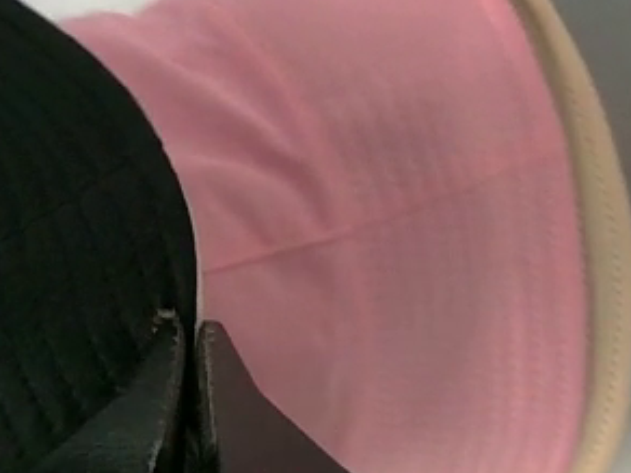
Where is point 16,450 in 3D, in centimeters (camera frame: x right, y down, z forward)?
(-6.3, 4.5, 17.2)

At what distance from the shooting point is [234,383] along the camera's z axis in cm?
11.0

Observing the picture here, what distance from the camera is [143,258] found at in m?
0.181

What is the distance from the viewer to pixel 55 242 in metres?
0.185

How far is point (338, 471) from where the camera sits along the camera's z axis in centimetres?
8.2

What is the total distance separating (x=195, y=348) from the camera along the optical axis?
0.130 m

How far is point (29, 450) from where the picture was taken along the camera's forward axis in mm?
172

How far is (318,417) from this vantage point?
0.246 metres

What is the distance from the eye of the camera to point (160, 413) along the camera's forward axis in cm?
9.8

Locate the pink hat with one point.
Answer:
(370, 160)

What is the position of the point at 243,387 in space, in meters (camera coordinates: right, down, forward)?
(-0.010, 0.019, 0.109)
